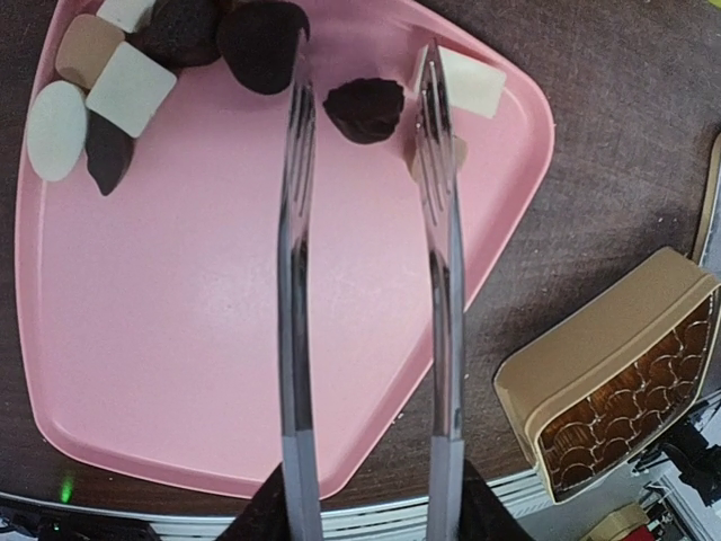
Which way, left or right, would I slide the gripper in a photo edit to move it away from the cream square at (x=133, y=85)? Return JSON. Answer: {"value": "right"}
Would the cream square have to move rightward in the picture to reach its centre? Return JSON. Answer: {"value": "yes"}
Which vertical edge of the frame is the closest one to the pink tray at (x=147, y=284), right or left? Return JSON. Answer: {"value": "left"}
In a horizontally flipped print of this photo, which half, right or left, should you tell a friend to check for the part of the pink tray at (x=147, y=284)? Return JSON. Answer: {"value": "right"}
